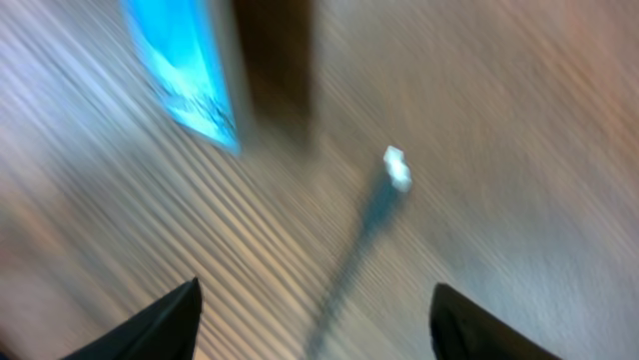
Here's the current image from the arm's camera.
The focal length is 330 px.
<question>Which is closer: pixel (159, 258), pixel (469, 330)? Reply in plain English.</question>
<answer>Of pixel (159, 258) and pixel (469, 330), the lower depth value goes to pixel (469, 330).</answer>
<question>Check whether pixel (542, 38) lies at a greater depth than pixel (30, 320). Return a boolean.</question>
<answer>False</answer>
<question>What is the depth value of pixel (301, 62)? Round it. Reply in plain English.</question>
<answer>Pixel (301, 62) sits 14 centimeters from the camera.</answer>
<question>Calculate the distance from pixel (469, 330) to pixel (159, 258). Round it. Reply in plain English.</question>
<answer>Between pixel (469, 330) and pixel (159, 258), the distance is 16 centimeters.</answer>
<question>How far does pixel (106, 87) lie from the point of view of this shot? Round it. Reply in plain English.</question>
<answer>From the viewpoint of this photo, pixel (106, 87) is 16 centimeters away.</answer>
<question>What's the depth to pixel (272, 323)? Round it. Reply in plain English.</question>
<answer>Pixel (272, 323) lies at roughly 17 centimeters from the camera.</answer>
